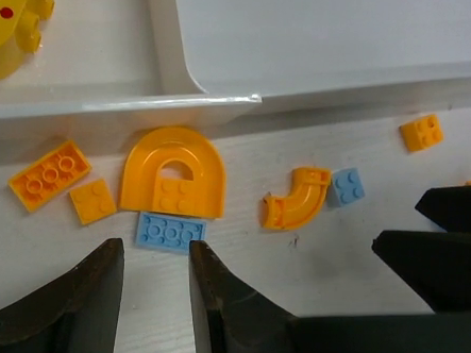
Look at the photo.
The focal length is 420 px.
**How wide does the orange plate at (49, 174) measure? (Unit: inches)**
About 0.7 in

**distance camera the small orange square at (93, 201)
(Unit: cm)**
About 17.9 cm

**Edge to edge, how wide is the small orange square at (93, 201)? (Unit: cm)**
About 1.6 cm

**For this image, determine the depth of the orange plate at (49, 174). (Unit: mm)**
About 178 mm

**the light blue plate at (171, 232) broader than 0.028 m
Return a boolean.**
False

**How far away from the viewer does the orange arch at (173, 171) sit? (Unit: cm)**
About 19.3 cm

